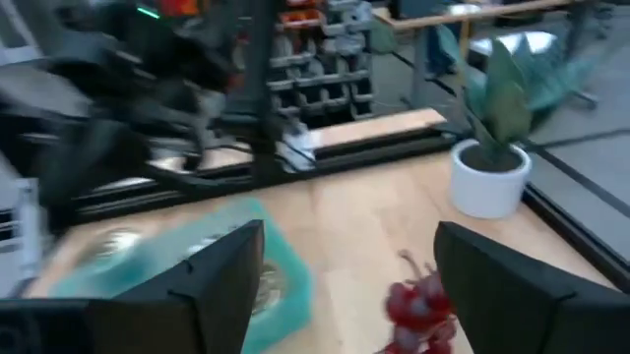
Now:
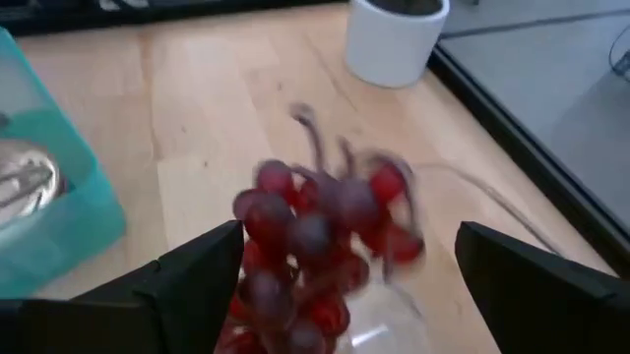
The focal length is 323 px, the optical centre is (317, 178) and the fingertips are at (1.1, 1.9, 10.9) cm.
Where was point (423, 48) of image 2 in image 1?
[512, 192]
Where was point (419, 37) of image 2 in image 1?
[507, 186]
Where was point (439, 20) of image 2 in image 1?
[523, 173]
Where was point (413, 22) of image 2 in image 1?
[500, 176]
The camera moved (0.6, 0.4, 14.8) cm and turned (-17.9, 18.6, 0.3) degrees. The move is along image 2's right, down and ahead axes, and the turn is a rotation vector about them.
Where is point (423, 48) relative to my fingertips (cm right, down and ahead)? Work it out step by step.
In image 1: (512, 192)
Lens distortion: small
With the camera's turn undone = (512, 192) rotated by (17.9, -18.6, -0.3) degrees = (392, 92)
Shift in y = 92 - 48 = 44 px
Pixels from centre = 92 - 178 = -86 px
Depth = (focal length × move down - pixels from centre × move ahead) / shift = (323 × 0.4 - (-86) × 14.8) / 44 = (129.2 - (-1272.8)) / 44 = 1402 / 44 = 31.9 cm
Right of the camera ≈ 10.6 cm
Down from the camera ≈ -12.9 cm
From the fingertips = (right, down, depth) - fingertips = (10.6, -12.9, 31.9) - (1.1, 1.9, 10.9) = (9.5, -14.8, 21.0) cm
Between the fingers? no
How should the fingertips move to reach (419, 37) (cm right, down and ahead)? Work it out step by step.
In image 1: (507, 186)
Lens distortion: small
With the camera's turn undone = (507, 186) rotated by (17.9, -18.6, -0.3) degrees = (389, 86)
Shift in y = 86 - 37 = 49 px
Pixels from centre = 86 - 178 = -92 px
Depth = (focal length × move down - pixels from centre × move ahead) / shift = (323 × 0.4 - (-92) × 14.8) / 49 = (129.2 - (-1361.6)) / 49 = 1490.8 / 49 = 30.4 cm
Right of the camera ≈ 9.7 cm
Down from the camera ≈ -13.4 cm
From the fingertips = (right, down, depth) - fingertips = (9.7, -13.4, 30.4) - (1.1, 1.9, 10.9) = (8.6, -15.3, 19.5) cm
Between the fingers? no
